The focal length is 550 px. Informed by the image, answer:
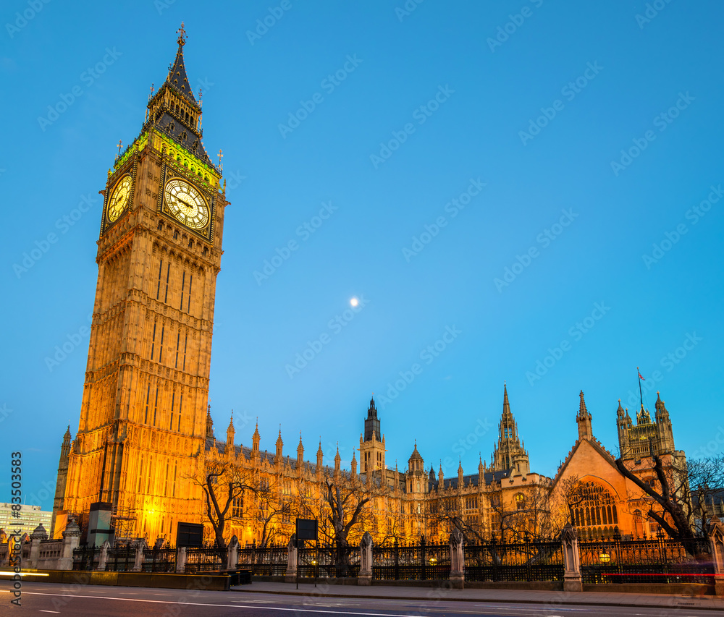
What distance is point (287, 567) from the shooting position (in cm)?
2492

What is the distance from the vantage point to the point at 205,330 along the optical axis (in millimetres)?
59000

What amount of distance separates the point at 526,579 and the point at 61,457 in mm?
53898

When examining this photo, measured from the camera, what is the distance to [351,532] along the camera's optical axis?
6544 centimetres

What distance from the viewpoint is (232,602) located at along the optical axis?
14.9 m

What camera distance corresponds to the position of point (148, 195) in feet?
186

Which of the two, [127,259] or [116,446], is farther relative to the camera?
[127,259]

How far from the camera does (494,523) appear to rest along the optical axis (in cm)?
7950

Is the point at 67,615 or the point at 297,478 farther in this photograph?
the point at 297,478

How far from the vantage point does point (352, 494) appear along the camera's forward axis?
217 ft

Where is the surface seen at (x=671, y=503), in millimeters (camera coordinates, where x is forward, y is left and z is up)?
(20844, -11658, -7363)

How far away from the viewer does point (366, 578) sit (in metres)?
22.9

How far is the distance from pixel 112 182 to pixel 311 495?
44.6 metres

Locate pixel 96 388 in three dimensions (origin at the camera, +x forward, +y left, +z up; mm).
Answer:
(54062, 25923, -7780)

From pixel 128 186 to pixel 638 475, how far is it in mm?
59341

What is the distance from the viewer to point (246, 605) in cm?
1386

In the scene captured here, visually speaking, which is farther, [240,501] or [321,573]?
[240,501]

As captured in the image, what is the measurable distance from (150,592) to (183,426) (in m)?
37.4

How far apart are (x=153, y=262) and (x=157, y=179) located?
931 centimetres

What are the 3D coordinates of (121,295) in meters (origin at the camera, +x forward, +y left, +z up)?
(55.50, 24.07, 1.31)

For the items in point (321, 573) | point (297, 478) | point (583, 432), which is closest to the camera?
point (321, 573)

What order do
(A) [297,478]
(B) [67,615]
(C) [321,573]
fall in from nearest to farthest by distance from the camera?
1. (B) [67,615]
2. (C) [321,573]
3. (A) [297,478]

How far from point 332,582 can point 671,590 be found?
12737 mm
